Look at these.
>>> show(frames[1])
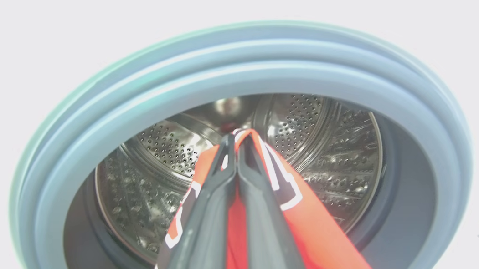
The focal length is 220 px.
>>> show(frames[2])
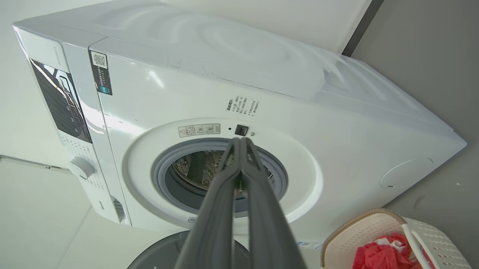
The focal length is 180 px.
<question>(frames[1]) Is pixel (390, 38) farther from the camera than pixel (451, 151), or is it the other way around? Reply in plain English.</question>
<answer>Pixel (451, 151).</answer>
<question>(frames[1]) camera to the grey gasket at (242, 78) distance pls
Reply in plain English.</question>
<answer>Roughly 105 mm from the viewpoint.</answer>
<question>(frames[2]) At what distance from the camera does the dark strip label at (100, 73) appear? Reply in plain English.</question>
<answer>Somewhere near 270 mm.</answer>
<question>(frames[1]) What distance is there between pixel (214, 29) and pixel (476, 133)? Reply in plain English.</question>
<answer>Estimated: 165 mm.</answer>
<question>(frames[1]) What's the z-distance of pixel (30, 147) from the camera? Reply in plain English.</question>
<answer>119 mm.</answer>
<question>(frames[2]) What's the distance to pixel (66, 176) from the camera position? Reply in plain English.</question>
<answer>1260 mm from the camera.</answer>
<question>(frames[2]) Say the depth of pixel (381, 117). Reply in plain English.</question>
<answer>It's 325 mm away.</answer>
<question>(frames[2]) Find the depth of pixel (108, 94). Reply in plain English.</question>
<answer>Depth: 292 mm.</answer>
